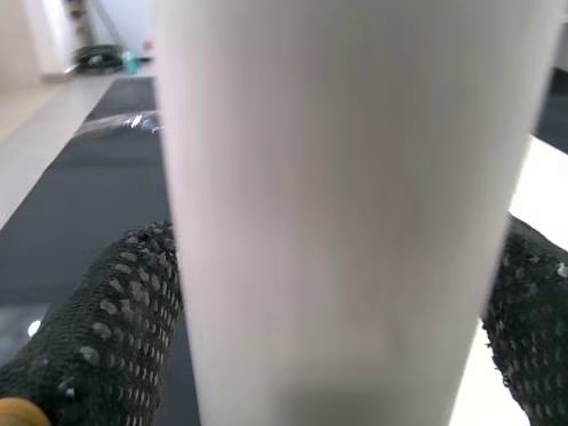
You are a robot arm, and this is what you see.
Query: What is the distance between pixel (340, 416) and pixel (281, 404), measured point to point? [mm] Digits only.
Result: 9
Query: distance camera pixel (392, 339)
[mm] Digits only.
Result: 60
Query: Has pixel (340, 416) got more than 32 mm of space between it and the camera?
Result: yes
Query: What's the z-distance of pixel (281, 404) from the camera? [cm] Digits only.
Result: 6.6
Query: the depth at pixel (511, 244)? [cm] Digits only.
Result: 7.6
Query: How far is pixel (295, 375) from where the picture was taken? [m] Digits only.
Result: 0.063
